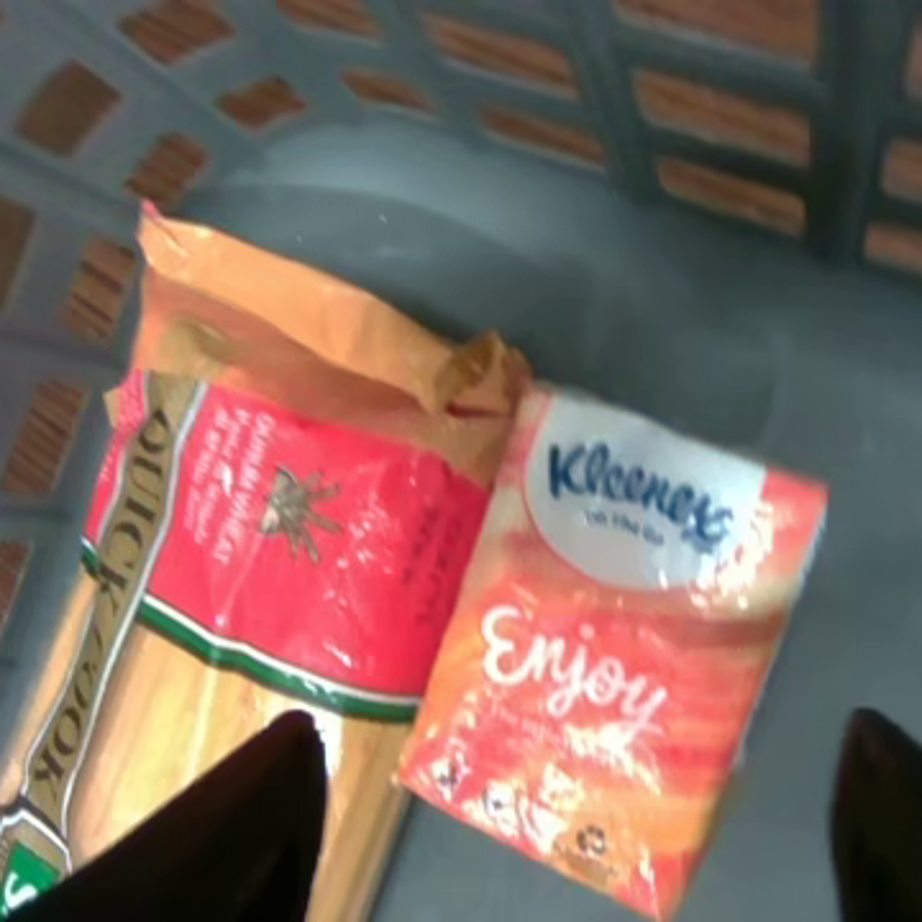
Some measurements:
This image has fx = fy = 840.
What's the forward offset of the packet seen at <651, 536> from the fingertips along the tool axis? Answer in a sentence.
In the gripper's forward direction, the gap from the tips to the packet seen at <651, 536> measures 5.0 centimeters.

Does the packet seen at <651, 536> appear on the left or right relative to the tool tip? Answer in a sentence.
The packet seen at <651, 536> is positioned to the gripper's right.

